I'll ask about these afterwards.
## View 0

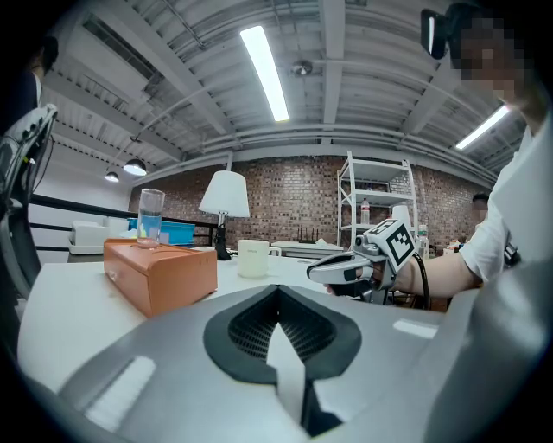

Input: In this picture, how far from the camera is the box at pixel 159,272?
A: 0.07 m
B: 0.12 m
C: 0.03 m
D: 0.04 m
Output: B
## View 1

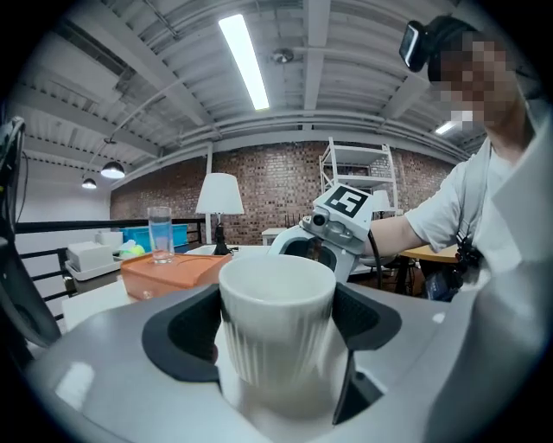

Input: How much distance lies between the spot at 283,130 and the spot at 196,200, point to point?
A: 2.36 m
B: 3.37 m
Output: A
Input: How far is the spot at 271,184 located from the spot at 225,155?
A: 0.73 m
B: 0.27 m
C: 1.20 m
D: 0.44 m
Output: C
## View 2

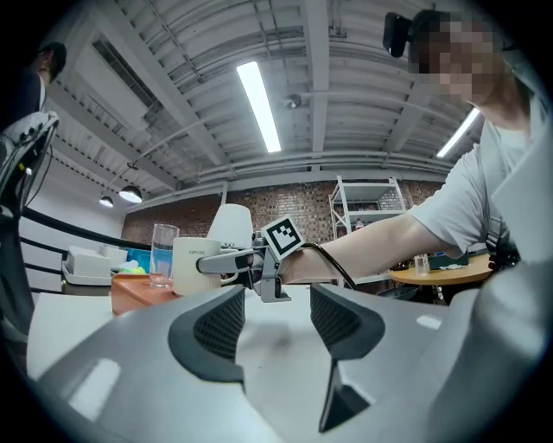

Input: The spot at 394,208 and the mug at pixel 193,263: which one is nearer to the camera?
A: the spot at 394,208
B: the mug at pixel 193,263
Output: B
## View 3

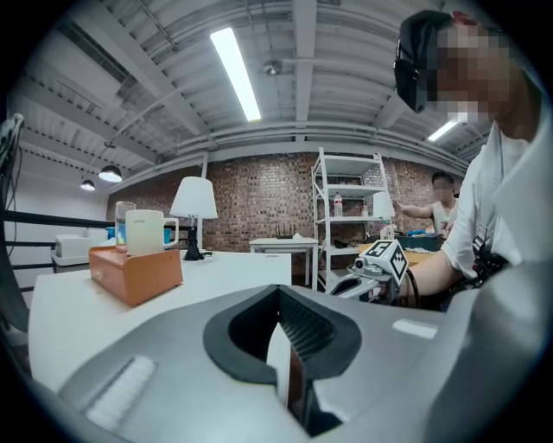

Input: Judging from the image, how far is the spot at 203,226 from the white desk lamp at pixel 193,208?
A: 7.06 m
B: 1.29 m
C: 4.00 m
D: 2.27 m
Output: D
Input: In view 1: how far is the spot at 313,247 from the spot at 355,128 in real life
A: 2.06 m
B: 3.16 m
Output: B
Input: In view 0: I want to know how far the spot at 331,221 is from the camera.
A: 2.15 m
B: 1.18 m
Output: A
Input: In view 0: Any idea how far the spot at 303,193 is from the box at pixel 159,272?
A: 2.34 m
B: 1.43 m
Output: A
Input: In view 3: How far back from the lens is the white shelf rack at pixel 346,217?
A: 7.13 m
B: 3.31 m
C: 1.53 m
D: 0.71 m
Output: C
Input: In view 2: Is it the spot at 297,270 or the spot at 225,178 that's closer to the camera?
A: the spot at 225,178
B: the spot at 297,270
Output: B
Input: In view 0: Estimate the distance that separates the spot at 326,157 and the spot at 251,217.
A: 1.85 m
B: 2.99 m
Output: A
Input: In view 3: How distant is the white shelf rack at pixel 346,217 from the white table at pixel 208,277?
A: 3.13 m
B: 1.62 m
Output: B
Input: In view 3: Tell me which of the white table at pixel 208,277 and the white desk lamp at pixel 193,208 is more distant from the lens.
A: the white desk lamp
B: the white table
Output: A
